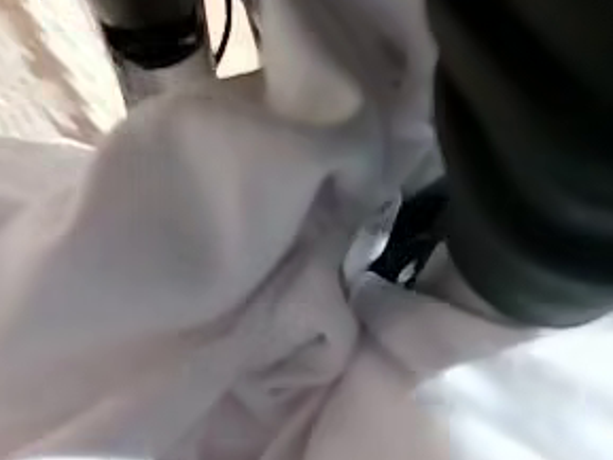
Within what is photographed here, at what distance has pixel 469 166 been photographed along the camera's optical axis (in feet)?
0.259

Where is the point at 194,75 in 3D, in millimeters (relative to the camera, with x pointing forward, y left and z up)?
(107, 17, 22)

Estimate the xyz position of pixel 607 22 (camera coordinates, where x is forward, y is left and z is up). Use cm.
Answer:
(6.0, -2.5, 1.7)

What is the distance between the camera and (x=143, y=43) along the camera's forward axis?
10.5 cm

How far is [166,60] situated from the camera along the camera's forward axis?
106 mm

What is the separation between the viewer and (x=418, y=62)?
9.0 centimetres

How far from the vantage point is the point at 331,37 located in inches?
3.53

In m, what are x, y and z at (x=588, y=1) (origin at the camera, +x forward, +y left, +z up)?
(0.060, -0.024, 0.019)

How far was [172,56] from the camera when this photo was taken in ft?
0.350

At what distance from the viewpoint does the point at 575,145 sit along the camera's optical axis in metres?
0.067

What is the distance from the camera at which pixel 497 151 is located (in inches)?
2.95

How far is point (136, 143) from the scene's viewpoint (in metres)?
0.094
